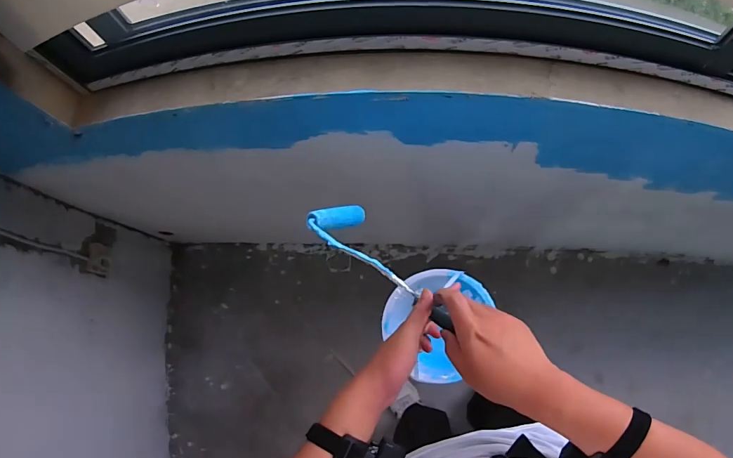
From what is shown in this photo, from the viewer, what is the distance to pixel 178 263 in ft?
5.278

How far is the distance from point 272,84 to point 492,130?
32.0 centimetres

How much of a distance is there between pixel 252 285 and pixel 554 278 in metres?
1.074

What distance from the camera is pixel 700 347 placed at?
3.910 feet

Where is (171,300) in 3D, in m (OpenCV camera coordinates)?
(-0.786, 0.258, 1.586)

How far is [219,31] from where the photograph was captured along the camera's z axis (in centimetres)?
52.6

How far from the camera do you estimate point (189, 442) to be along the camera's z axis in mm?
1453

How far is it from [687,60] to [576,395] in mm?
479

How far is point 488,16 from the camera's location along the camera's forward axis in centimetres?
47.8

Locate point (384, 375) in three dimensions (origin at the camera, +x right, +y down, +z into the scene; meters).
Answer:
(0.016, 0.150, 0.431)

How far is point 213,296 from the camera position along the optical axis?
1573 millimetres

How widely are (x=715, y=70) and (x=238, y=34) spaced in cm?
66.2

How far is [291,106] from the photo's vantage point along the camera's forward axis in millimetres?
572

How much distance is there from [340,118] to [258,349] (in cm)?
110.3

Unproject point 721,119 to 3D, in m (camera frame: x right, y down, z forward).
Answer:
(0.499, -0.181, 0.461)

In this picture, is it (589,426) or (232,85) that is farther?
(232,85)

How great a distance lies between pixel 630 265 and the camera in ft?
4.524

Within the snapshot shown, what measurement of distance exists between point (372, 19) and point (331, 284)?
1.045 metres

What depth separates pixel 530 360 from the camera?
39.0cm

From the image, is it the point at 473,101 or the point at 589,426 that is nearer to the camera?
the point at 589,426
